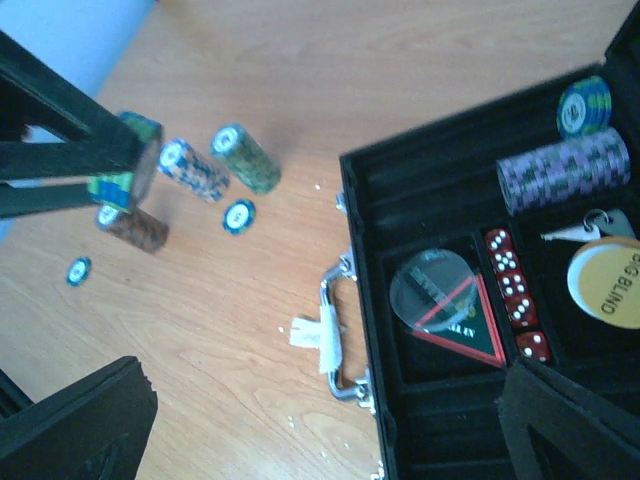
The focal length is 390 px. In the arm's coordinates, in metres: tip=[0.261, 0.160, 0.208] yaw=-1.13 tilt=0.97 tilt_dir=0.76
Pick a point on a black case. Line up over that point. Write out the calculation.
Black case: at (423, 189)
Spot straight below the gripper: (448, 412)
Offset right in the image ≈ 0.003 m
Offset up in the image ≈ 0.159 m
Image right, in the arm's axes = (cos(yaw), sin(yaw)) = (cos(-1.13), sin(-1.13)) = (0.427, -0.904)
Image up, in the arm's axes = (-sin(yaw), cos(yaw)) = (0.904, 0.427)
Move = offset right × image right + offset up × image up = 0.003 × (0.427, -0.904) + 0.159 × (0.904, 0.427) = (0.145, 0.065) m
New position = tip + move = (0.261, 0.160) + (0.145, 0.065) = (0.406, 0.225) m
Distance to move = √(0.145² + 0.065²) = 0.159 m
Already lined up (within 0.02 m)? 0.159 ≥ 0.02, so no
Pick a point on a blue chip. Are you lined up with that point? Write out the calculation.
Blue chip: at (241, 214)
Spot straight below the gripper: (448, 412)
Offset right in the image ≈ -0.187 m
Offset up in the image ≈ 0.190 m
Image right, in the arm's axes = (cos(yaw), sin(yaw)) = (cos(-1.13), sin(-1.13)) = (0.427, -0.904)
Image up, in the arm's axes = (-sin(yaw), cos(yaw)) = (0.904, 0.427)
Move = offset right × image right + offset up × image up = -0.187 × (0.427, -0.904) + 0.190 × (0.904, 0.427) = (0.092, 0.250) m
New position = tip + move = (0.261, 0.160) + (0.092, 0.250) = (0.353, 0.410) m
Distance to move = √(0.092² + 0.250²) = 0.266 m
Lined up (within 0.02 m)? 0.266 ≥ 0.02, so no
